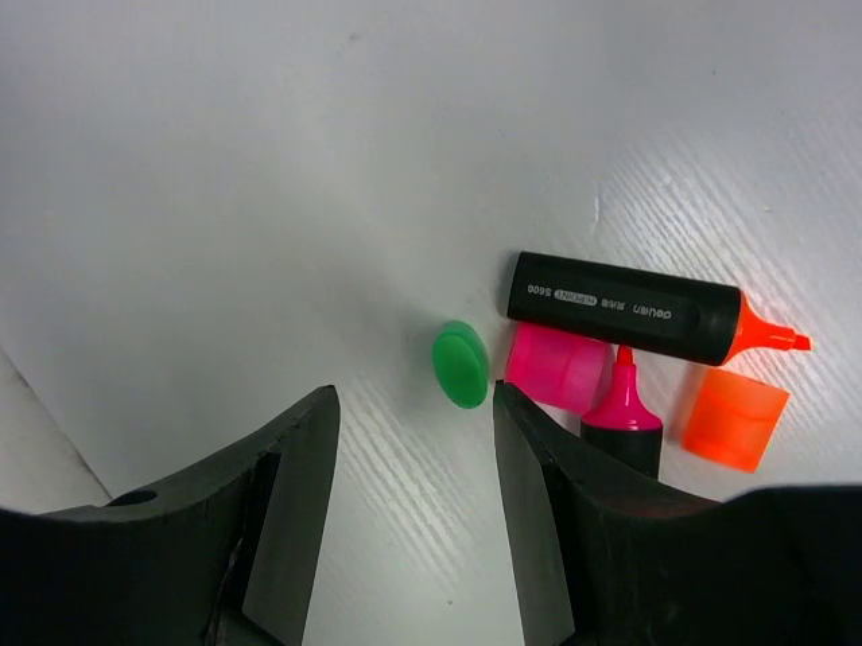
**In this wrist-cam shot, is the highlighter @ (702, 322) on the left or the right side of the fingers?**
right

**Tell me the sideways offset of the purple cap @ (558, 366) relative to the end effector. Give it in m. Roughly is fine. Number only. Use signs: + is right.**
0.05

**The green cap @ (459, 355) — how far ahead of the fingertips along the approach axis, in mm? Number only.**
30

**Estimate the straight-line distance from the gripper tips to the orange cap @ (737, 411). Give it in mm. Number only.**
110

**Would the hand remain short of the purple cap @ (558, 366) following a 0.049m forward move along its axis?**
No.

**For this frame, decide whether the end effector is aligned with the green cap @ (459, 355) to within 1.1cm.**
No.

